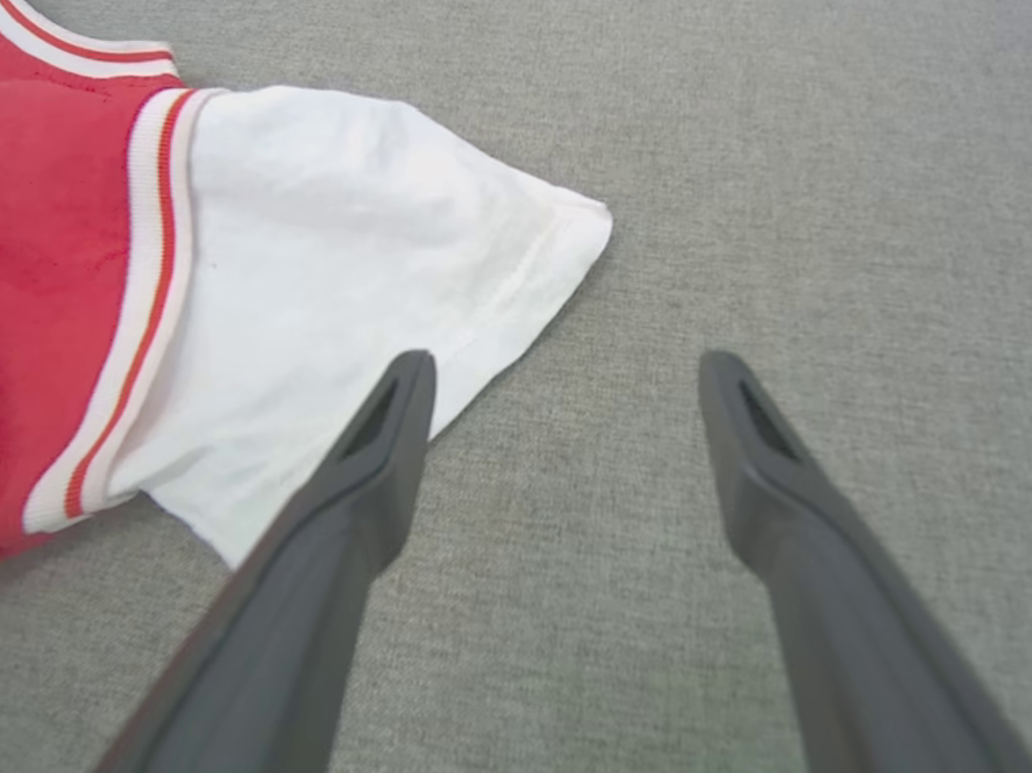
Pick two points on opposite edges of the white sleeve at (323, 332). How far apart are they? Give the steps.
Physical size ≈ 13.2 cm
Edges: (215, 546), (432, 121)
Size in pixels = √((432 − 215)² + (546 − 121)²) = 477 px
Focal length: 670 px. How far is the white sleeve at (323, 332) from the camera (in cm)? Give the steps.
Depth = focal length × physical size ÷ size in pixels = 670 × 13.2 ÷ 477 = 18.5 cm
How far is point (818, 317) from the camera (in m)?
0.192
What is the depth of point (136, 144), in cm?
19.3
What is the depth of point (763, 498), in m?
0.082
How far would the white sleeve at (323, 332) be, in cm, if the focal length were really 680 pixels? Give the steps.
Depth = focal length × physical size ÷ size in pixels = 680 × 13.2 ÷ 477 = 18.8 cm
